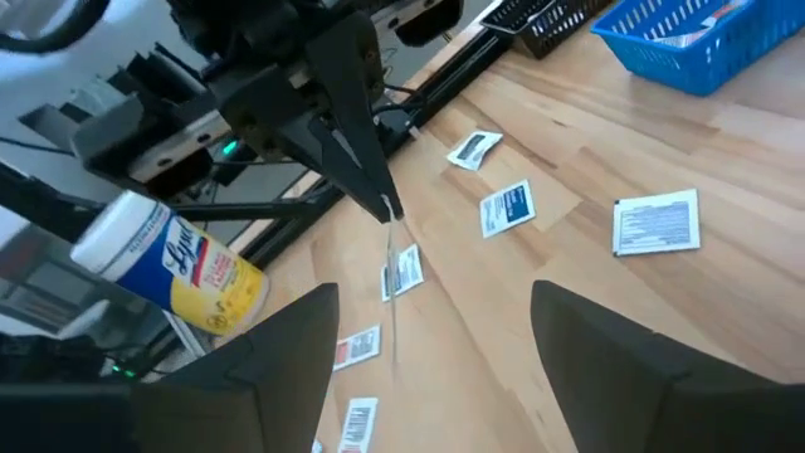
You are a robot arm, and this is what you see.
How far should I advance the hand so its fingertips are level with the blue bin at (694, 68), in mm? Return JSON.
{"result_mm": 218}
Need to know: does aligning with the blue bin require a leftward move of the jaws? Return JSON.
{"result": false}
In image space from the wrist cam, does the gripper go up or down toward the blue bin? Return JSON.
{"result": "up"}
